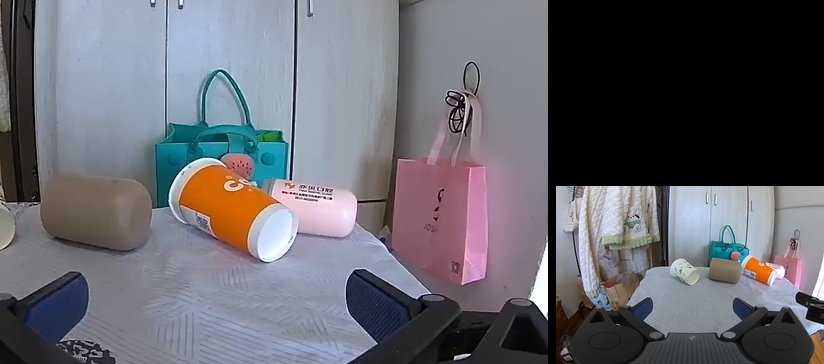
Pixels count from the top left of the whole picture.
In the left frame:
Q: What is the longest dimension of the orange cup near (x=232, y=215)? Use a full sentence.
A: Tip to tip, the orange cup near (x=232, y=215) measures about 6.0 in.
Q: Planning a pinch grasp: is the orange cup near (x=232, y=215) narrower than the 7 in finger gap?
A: yep
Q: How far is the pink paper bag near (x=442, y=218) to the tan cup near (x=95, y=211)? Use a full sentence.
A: The estimated distance from the tan cup near (x=95, y=211) to the pink paper bag near (x=442, y=218) is 30.9 in.
